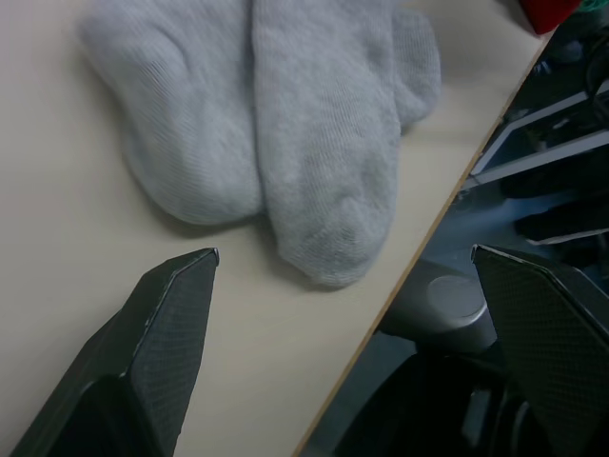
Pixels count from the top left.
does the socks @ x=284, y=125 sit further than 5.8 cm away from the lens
yes

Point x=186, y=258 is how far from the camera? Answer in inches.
roughly 3.4 in

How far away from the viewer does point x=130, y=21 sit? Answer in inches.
roughly 3.8 in

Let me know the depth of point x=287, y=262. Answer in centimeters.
roughly 12.5 cm

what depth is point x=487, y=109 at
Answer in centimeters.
roughly 22.3 cm

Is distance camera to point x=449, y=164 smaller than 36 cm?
yes

